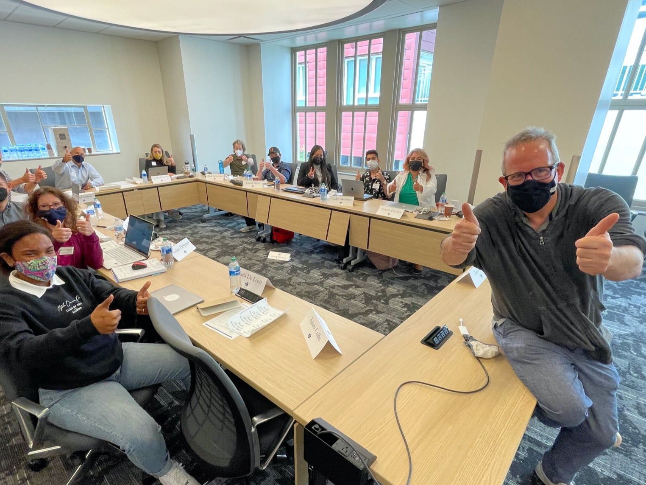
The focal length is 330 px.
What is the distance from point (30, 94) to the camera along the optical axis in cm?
558

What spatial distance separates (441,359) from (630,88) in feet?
17.4

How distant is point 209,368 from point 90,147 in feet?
23.7

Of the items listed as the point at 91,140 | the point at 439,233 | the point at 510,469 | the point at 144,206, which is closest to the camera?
the point at 510,469

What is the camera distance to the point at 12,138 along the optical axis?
5.57 m

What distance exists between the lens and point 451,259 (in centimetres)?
147

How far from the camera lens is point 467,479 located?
876 millimetres

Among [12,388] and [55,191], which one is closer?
[12,388]

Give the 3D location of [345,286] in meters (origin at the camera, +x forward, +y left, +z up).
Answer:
(3.55, -0.24, -0.50)

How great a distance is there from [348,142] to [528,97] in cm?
436

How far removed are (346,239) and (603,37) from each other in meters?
2.84

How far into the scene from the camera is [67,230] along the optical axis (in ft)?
6.50

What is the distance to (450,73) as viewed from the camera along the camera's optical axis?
5.26m

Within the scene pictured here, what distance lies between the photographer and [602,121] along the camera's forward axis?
11.7ft

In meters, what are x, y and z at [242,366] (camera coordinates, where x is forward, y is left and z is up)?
(1.33, 0.35, -0.53)

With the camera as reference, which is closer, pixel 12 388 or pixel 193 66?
pixel 12 388

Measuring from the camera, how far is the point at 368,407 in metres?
1.11

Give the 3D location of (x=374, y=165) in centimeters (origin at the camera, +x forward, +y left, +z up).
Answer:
(421, -63, 91)

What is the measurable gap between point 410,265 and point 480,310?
2.37 m

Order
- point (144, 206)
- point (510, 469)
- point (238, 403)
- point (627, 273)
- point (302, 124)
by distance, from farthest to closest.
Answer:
1. point (302, 124)
2. point (144, 206)
3. point (510, 469)
4. point (627, 273)
5. point (238, 403)

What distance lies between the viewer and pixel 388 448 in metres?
0.96

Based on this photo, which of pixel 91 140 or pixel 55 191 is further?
pixel 91 140

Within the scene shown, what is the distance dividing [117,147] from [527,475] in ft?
26.1
